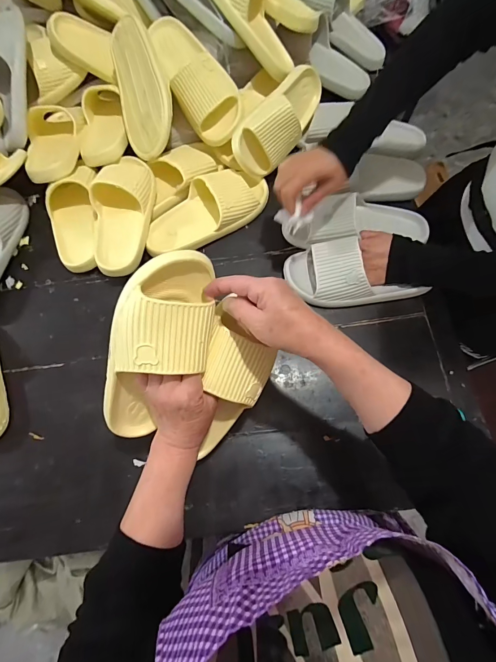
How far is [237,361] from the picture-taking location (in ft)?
1.216

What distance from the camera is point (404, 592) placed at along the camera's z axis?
8.45 inches

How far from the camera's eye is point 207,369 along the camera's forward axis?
14.17 inches

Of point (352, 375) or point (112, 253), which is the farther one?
point (112, 253)

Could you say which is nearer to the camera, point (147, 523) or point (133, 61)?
point (147, 523)

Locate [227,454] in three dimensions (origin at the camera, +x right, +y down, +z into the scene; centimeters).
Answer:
(-3.2, 19.0, 50.0)

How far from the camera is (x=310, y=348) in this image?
302 millimetres

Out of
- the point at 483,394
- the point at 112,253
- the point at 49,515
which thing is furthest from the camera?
the point at 483,394

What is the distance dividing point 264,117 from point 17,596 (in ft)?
5.254

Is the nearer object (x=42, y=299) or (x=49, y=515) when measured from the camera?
(x=49, y=515)

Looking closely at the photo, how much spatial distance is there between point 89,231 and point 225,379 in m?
0.432

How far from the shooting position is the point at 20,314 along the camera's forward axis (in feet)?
1.881

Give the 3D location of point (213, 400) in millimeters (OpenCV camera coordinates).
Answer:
(-39, 80, 370)

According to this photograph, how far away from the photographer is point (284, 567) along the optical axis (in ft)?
0.794

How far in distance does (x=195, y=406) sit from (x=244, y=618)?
0.597 ft

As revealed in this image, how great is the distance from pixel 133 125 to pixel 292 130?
29.9 cm

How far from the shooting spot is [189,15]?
0.624 metres

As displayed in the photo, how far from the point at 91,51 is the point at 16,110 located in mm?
201

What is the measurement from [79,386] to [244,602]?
43.1 centimetres

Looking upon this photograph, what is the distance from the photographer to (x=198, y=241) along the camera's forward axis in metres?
0.599

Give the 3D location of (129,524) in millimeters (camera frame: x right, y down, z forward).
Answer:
(-123, 201, 337)

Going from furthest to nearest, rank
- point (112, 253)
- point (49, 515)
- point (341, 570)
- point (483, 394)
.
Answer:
point (483, 394)
point (112, 253)
point (49, 515)
point (341, 570)

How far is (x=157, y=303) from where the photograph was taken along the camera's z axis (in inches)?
12.40
